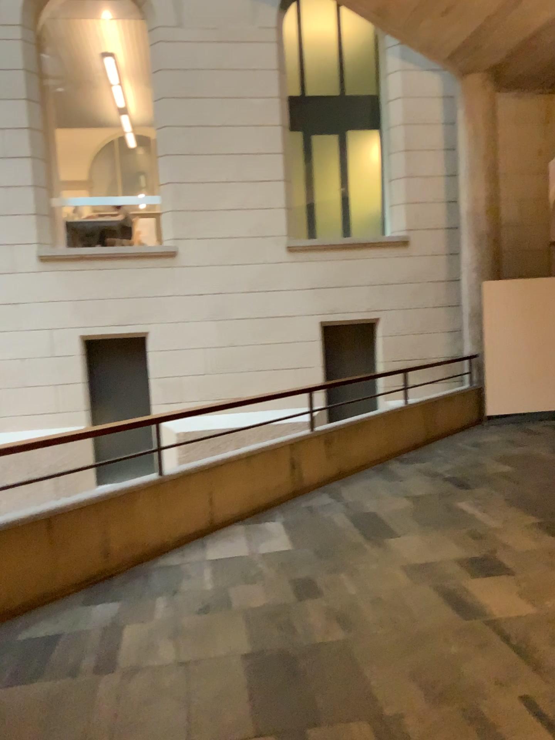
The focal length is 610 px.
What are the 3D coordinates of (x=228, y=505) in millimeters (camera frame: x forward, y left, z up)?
(4855, 399, -1095)

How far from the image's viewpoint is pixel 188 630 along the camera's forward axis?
10.4 feet

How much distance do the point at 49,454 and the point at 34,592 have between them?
0.81 m

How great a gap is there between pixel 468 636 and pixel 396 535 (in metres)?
1.40

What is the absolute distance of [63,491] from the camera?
3.91m

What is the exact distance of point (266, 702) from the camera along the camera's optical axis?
99.1 inches

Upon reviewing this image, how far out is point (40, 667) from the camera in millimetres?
2895

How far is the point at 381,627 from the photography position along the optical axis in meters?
3.07

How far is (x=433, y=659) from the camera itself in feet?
9.06

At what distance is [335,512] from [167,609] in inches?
73.9

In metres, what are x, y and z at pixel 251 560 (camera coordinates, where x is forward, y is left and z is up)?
(4.05, 0.18, -1.28)

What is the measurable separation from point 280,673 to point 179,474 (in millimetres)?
2077

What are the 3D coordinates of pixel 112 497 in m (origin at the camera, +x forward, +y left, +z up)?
(4.06, 1.10, -0.86)

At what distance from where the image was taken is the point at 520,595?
3324mm

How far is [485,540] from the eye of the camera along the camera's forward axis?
13.5 feet

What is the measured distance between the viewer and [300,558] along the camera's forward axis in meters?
4.05
